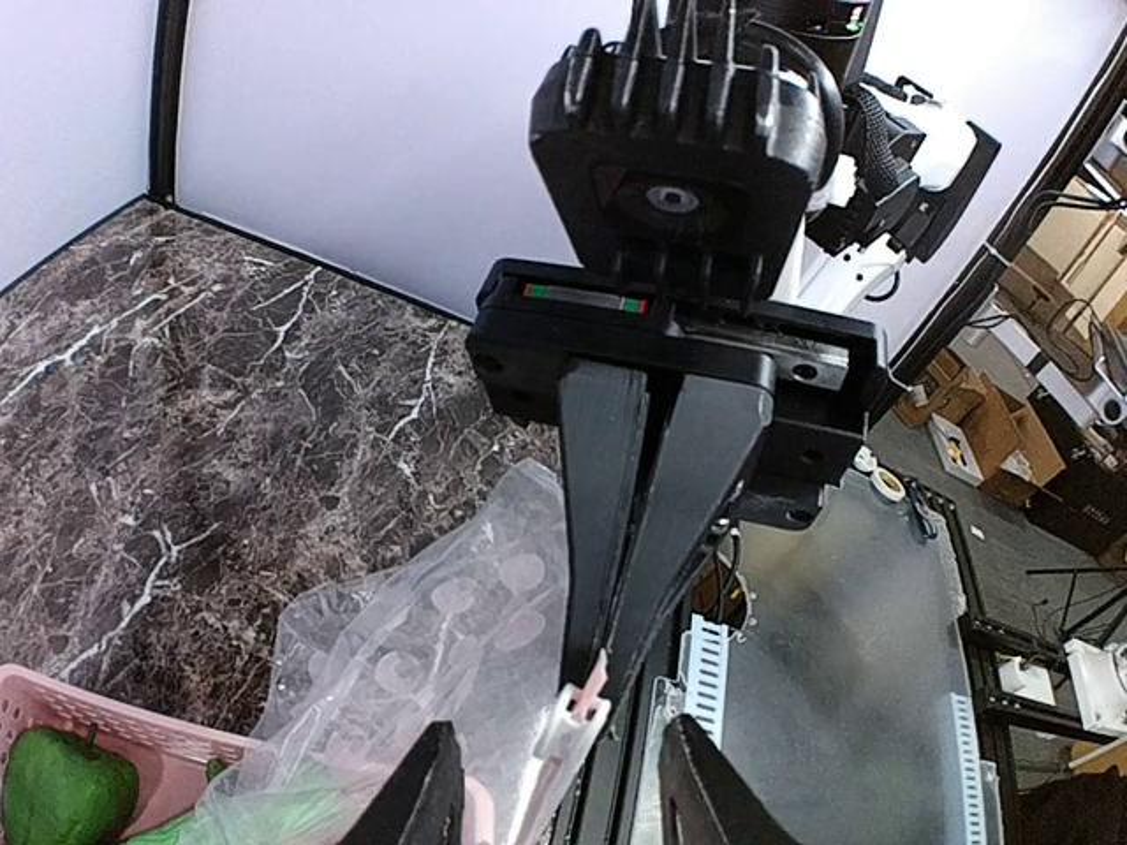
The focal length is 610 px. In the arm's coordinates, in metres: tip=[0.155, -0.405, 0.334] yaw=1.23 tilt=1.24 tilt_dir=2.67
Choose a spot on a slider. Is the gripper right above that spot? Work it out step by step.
Slider: pixel (573, 719)
Spot straight below the gripper: (521, 771)
Gap right in the image ≈ 0.007 m
Gap up in the image ≈ 0.010 m
Image right, in the arm's axes = (cos(yaw), sin(yaw)) = (cos(1.23), sin(1.23)) = (0.334, 0.942)
Image up, in the arm's axes = (-sin(yaw), cos(yaw)) = (-0.942, 0.334)
Move = gap right · image right + gap up · image up = 0.007 · (0.334, 0.942) + 0.010 · (-0.942, 0.334) = (-0.007, 0.010) m
Target = tip + move = (0.155, -0.405) + (-0.007, 0.010) = (0.148, -0.395) m
Distance to move = √((-0.007)² + 0.010²) = 0.012 m
Lined up (within 0.02 m)? 0.012 < 0.02, so yes
